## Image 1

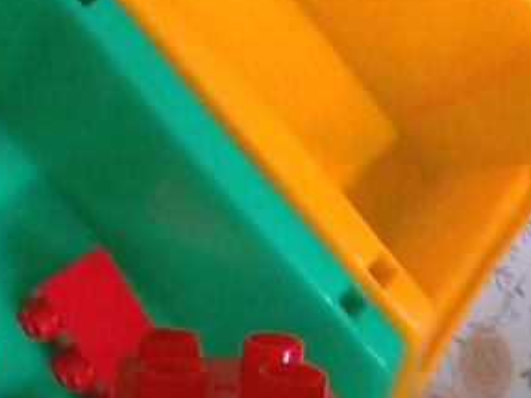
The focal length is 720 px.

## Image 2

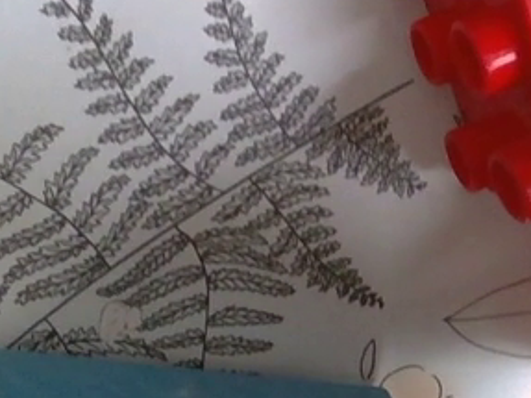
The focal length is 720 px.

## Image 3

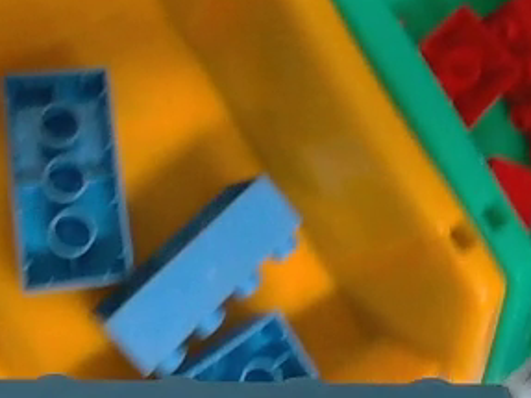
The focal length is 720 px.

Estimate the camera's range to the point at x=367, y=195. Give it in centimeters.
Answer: 19.5
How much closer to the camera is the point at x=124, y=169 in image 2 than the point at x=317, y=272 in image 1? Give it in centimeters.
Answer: 5.4
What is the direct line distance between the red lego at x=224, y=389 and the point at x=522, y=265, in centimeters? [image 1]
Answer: 23.9
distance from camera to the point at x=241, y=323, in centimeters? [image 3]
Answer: 23.8
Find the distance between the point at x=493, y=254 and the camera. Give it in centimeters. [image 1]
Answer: 24.7
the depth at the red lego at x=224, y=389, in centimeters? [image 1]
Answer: 9.6
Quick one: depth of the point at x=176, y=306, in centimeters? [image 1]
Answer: 21.2
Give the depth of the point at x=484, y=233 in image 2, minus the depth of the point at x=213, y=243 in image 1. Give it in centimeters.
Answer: -5.9
